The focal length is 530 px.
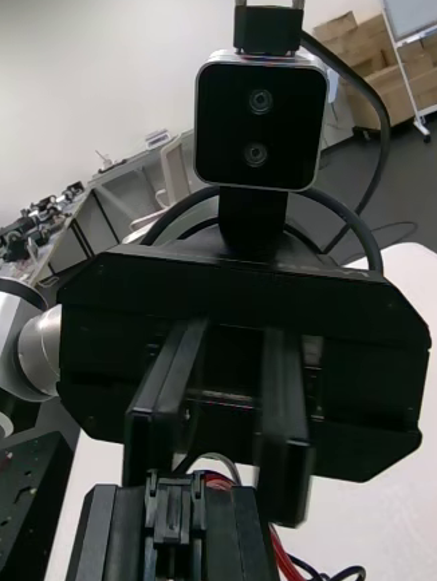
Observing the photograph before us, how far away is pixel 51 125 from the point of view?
4.62m

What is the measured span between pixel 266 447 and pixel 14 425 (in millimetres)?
332

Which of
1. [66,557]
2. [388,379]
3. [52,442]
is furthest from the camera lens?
[52,442]

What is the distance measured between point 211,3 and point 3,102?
2.06 metres

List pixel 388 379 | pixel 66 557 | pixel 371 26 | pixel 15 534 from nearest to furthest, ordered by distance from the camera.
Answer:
1. pixel 388 379
2. pixel 66 557
3. pixel 15 534
4. pixel 371 26

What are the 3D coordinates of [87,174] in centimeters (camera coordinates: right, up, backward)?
(-121.5, 107.8, -476.3)

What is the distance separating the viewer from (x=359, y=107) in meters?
4.55

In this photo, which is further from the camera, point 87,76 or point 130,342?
point 87,76

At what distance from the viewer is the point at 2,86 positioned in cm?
449.0

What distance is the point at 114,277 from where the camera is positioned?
6.70 inches

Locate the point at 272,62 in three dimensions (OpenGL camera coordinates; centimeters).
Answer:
(1.7, 7.3, -16.5)

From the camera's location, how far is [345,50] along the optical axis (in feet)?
14.24

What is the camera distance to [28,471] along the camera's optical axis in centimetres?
193.9

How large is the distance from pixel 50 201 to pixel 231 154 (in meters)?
4.34

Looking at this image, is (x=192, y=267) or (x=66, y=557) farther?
(x=66, y=557)

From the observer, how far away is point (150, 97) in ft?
15.11

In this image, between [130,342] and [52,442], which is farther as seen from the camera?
[52,442]

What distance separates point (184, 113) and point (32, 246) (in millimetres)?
2398

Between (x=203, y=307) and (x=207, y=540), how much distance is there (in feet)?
0.29

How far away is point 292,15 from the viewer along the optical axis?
0.17 meters

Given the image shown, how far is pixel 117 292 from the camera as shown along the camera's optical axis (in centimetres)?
17.1

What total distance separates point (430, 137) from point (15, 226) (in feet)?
10.49

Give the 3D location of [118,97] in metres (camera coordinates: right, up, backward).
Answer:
(-0.901, 1.751, -4.586)
